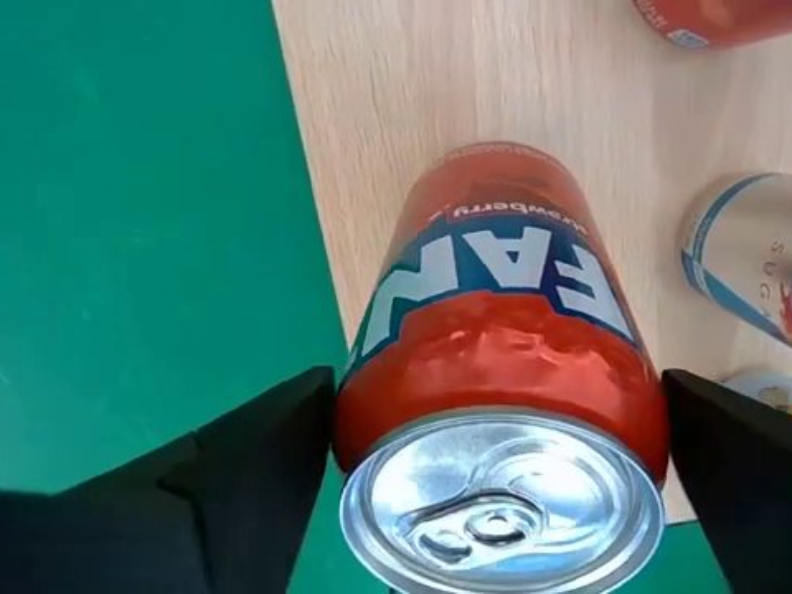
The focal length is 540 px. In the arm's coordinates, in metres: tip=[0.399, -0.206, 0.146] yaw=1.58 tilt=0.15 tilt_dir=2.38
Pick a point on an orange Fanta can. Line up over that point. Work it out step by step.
Orange Fanta can: at (495, 370)
Where the gripper would land: (500, 391)
Offset right in the image ~ -0.007 m
Offset up in the image ~ 0.017 m
Image right, in the arm's axes = (cos(yaw), sin(yaw)) = (cos(1.58), sin(1.58)) = (-0.009, 1.000)
Image up, in the arm's axes = (-sin(yaw), cos(yaw)) = (-1.000, -0.009)
Move = offset right * image right + offset up * image up = -0.007 * (-0.009, 1.000) + 0.017 * (-1.000, -0.009) = (-0.017, -0.007) m
Target = tip + move = (0.399, -0.206) + (-0.017, -0.007) = (0.382, -0.213) m
Length of the move = sqrt((-0.017)**2 + (-0.007)**2) = 0.018 m
Lined up to begin with (within 0.02 m)? 0.018 < 0.02, so yes
